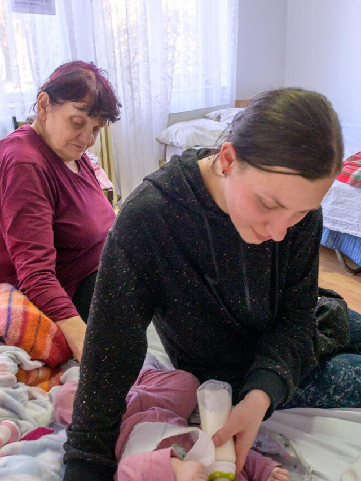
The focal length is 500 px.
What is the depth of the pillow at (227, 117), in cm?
396.1
